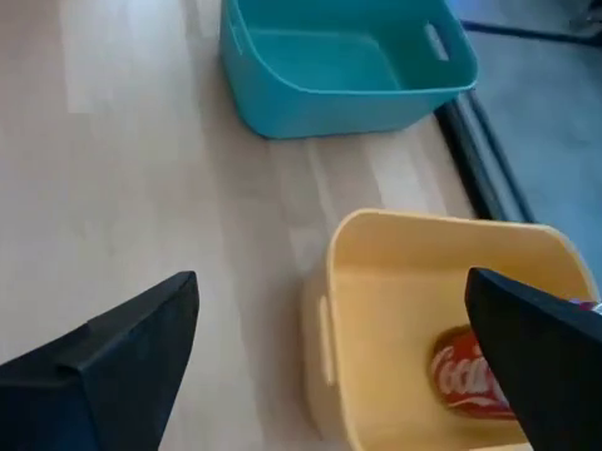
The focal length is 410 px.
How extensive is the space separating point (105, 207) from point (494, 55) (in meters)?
2.306

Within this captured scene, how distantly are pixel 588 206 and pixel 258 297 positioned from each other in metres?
2.131

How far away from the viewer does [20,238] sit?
241mm

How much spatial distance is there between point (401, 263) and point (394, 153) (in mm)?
115

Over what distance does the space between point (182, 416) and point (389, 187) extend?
0.791ft

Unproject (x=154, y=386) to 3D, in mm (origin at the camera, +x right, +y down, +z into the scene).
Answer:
(-29, 32, 80)

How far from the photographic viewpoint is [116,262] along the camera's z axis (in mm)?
256

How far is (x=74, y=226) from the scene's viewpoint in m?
0.255

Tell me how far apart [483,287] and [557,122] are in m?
2.402

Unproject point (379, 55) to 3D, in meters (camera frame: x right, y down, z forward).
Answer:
(0.081, -0.176, 0.422)

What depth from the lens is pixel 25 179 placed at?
0.255 metres

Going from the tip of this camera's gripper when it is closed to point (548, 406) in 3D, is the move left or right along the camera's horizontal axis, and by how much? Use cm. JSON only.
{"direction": "right", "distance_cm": 3.8}

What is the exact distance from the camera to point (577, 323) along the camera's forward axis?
0.240ft

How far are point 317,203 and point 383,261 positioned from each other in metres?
0.068

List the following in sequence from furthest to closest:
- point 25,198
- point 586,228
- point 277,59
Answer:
point 586,228 → point 277,59 → point 25,198

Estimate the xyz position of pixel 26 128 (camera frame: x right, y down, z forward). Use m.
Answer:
(-0.181, -0.064, 0.266)

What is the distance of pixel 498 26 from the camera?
2.209 m

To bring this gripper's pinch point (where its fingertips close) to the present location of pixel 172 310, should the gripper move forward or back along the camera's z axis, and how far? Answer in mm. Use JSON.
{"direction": "back", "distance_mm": 22}

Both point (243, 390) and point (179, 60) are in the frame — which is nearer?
point (243, 390)

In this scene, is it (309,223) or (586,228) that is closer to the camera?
(309,223)

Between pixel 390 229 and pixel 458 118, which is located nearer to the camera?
pixel 390 229

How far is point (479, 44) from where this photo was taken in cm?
207.6

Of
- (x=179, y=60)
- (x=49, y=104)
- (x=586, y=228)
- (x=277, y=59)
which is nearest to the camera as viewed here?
(x=49, y=104)

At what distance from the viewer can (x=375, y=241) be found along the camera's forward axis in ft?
0.914

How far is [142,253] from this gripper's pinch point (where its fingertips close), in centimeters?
19.1

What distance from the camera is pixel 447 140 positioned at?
0.408 m

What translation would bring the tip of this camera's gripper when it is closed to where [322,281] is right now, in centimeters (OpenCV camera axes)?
(0.3, 1.5, 13.5)
